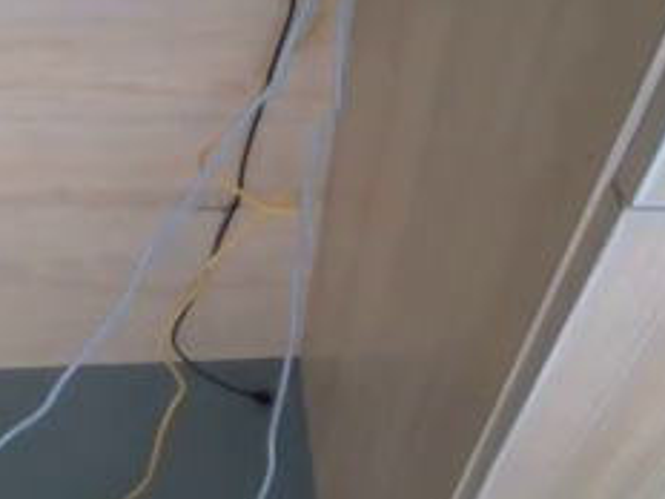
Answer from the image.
Query: How do the surface at (520, 110) and the surface at (104, 445) compare, which is closer to the camera?
Result: the surface at (520, 110)
Query: Quick one: depth of the surface at (239, 30)? (Unit: inches) Roughly is fine.
Result: 35 inches
Query: Which would the camera see as farther away: the surface at (405, 394) or the surface at (262, 354)?
Result: the surface at (262, 354)
Query: What is the distance between the surface at (385, 239) and the surface at (293, 391), measured point to point? (Unit: inches) Roughly is fine.
Result: 20 inches
Query: Is the surface at (385, 239) located more distant from the camera compared to the surface at (293, 391)? (Y/N)
Result: N
